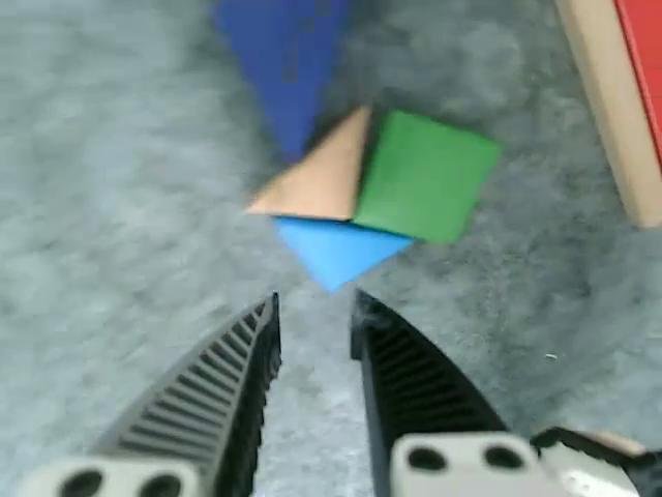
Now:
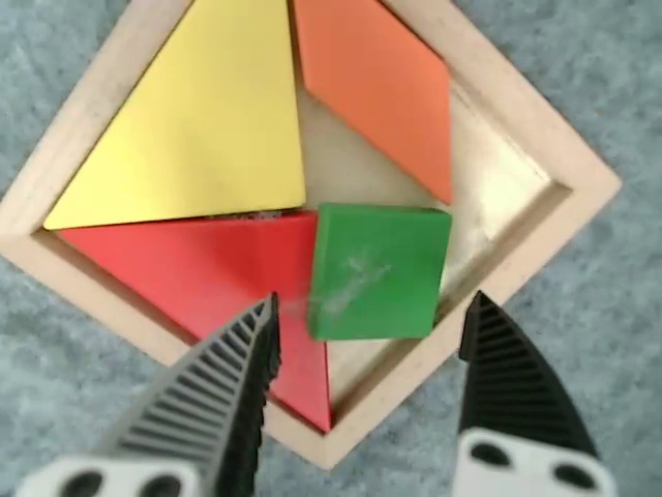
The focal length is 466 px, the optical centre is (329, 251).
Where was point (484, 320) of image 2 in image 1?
on the gripper
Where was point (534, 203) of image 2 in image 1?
out of view
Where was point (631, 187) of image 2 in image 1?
out of view
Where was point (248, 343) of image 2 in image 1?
on the gripper
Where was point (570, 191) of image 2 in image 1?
out of view
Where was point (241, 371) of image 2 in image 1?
on the gripper
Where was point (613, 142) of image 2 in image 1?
out of view
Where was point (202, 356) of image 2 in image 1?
on the gripper
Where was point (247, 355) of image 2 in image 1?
on the gripper
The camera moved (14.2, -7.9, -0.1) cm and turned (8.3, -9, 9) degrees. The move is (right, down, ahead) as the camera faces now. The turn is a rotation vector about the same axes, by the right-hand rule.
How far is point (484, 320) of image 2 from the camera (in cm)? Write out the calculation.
In image 1: it moves with the camera, so can't triangulate
Estimated depth ~ 11.1 cm
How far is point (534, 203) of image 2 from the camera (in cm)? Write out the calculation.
In image 1: out of view, so can't triangulate
Estimated depth ~ 12.6 cm
